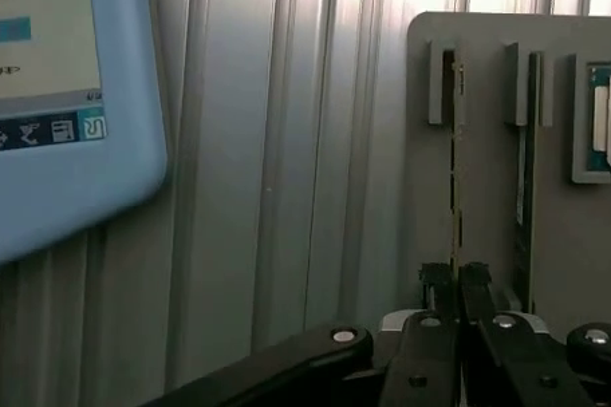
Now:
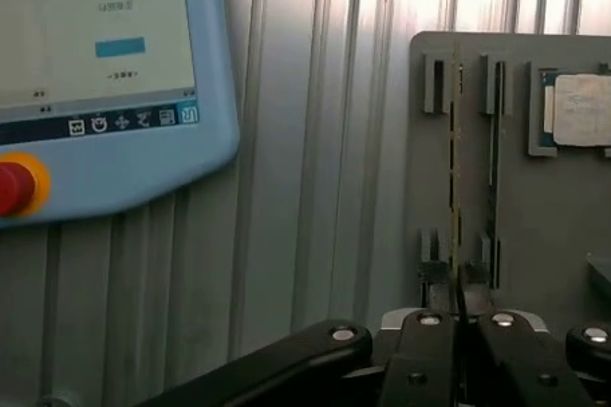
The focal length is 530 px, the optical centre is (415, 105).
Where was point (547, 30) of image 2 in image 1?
[593, 10]
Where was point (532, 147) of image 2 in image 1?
[577, 172]
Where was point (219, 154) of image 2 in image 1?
[136, 184]
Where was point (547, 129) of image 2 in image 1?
[598, 146]
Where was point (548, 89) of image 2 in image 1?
[600, 90]
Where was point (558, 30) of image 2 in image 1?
[608, 10]
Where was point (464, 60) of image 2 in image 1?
[482, 52]
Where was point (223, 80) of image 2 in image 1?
[141, 79]
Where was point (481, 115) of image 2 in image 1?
[507, 127]
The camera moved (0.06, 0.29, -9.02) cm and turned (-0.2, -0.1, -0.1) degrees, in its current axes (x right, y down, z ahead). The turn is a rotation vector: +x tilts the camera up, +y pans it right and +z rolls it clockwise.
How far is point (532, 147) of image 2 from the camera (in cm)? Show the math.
Match in image 1: (577, 172)
Lens distortion: small
Corrected for the turn = (577, 172) rotated by (0.2, 0.1, 0.1) degrees = (578, 170)
Parallax in x = 578 - 532 = 46 px
Pixels from centre = 578 - 415 = 163 px
Depth = (focal length * move right - pixels from centre * move ahead) / parallax = (530 * 0.06 - 163 * (-9.02)) / 46 = (31.8 - (-1470.26)) / 46 = 1502.06 / 46 = 32.7 cm
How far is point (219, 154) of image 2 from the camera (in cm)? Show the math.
Match in image 1: (136, 184)
Lens distortion: small
Corrected for the turn = (136, 184) rotated by (0.2, 0.1, 0.1) degrees = (137, 182)
Parallax in x = 137 - 219 = -82 px
Pixels from centre = 137 - 415 = -278 px
Depth = (focal length * move right - pixels from centre * move ahead) / parallax = (530 * 0.06 - (-278) * (-9.02)) / (-82) = (31.8 - 2507.56) / (-82) = -2475.76 / (-82) = 30.2 cm
